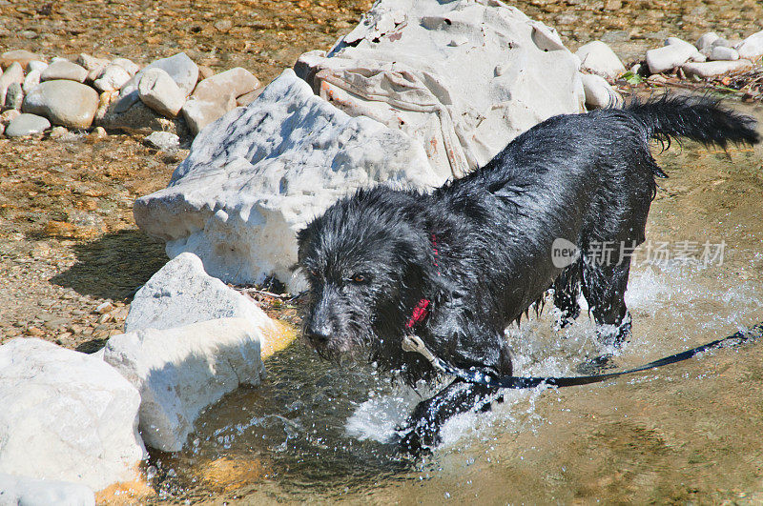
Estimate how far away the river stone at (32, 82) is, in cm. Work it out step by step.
Edge pixels: (22, 88), (40, 73)
True size ≈ 30.5 cm
Size in pixels = √((40 - 22)² + (88 - 73)²) = 23 px
Focal length ≈ 620 px
Depth = focal length · true size / size in pixels = 620 · 30.5 / 23 = 822.2 cm
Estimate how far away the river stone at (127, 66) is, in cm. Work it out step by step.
Edge pixels: (114, 58), (138, 71)
True size ≈ 36.4 cm
Size in pixels = √((138 - 114)² + (71 - 58)²) = 27 px
Depth = focal length · true size / size in pixels = 620 · 36.4 / 27 = 835.9 cm
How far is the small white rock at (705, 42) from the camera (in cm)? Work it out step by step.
Edge pixels: (698, 49), (716, 33)
True size ≈ 35.1 cm
Size in pixels = √((716 - 698)² + (49 - 33)²) = 24 px
Depth = focal length · true size / size in pixels = 620 · 35.1 / 24 = 906.8 cm
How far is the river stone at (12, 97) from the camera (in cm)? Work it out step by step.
Edge pixels: (16, 82), (12, 109)
True size ≈ 34.4 cm
Size in pixels = √((16 - 12)² + (109 - 82)²) = 27 px
Depth = focal length · true size / size in pixels = 620 · 34.4 / 27 = 789.9 cm
